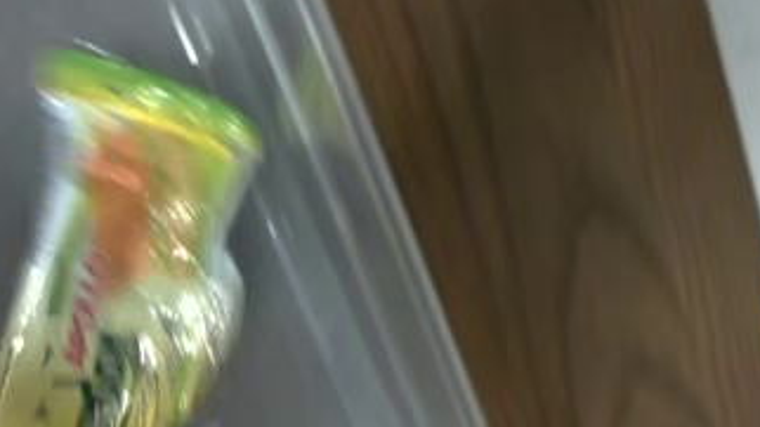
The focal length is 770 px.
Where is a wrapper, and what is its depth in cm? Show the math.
Position in the image: (128, 293)
Edge pixels: (17, 295), (230, 337)
Size in the image = √((230 − 17)² + (337 − 295)²) = 217 px
True size ≈ 5.8 cm
Depth = focal length × true size ÷ size in the image = 770 × 5.8 ÷ 217 = 20.6 cm
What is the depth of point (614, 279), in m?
0.34
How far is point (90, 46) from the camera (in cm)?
22.5
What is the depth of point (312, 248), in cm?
26.6
